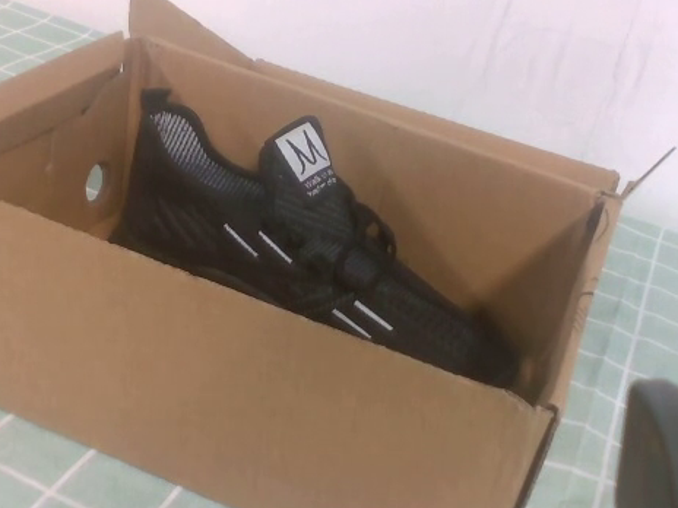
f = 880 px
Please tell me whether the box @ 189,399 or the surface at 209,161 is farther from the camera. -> the surface at 209,161
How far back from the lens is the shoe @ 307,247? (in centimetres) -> ~50.3 centimetres
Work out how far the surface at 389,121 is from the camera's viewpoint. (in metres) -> ~0.534 metres
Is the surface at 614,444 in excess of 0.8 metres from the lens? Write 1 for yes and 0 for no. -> 0
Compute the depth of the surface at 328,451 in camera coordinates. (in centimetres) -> ~37.7 centimetres
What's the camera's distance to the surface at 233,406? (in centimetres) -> ~38.6 centimetres
